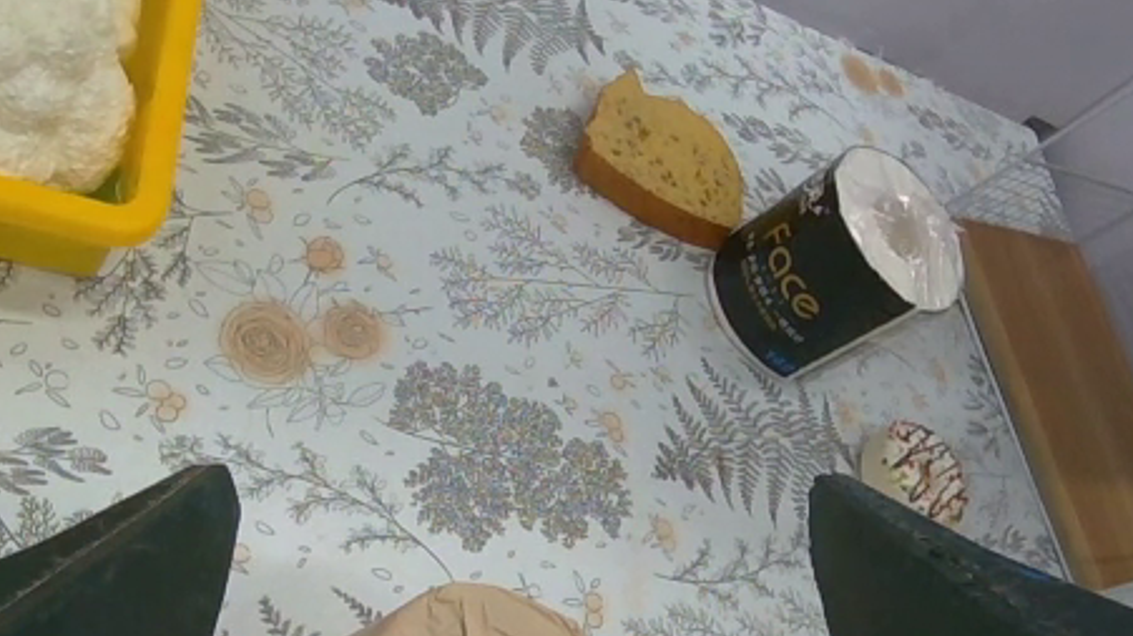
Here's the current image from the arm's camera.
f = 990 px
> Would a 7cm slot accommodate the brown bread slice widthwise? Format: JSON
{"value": false}
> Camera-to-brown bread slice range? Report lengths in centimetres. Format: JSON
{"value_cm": 57}
